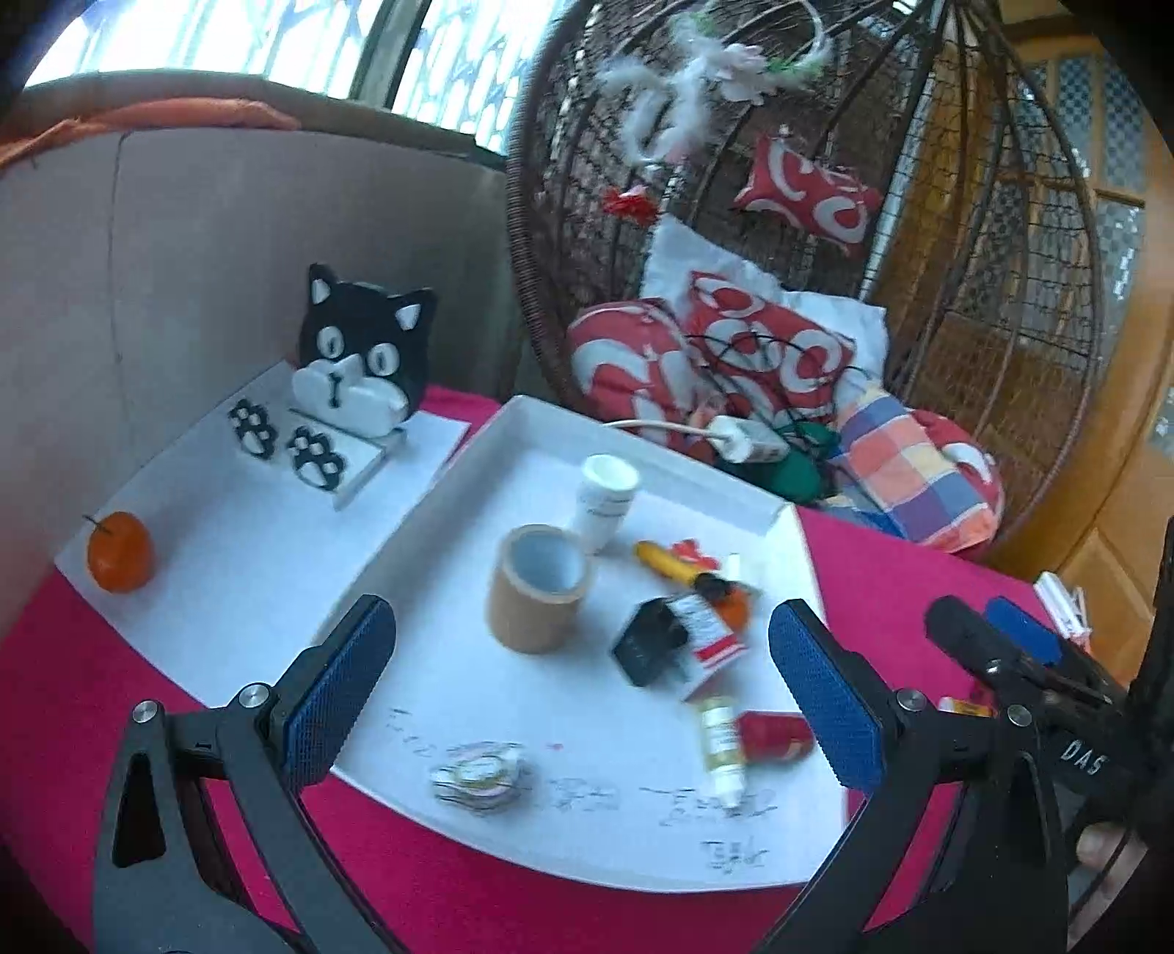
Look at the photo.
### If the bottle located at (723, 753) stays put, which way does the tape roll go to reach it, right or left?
right

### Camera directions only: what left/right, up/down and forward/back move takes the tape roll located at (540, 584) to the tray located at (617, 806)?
3.7 centimeters right, then 9.9 centimeters down, then 5.1 centimeters back

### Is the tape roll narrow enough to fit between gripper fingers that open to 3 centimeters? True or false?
false

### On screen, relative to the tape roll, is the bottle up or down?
down

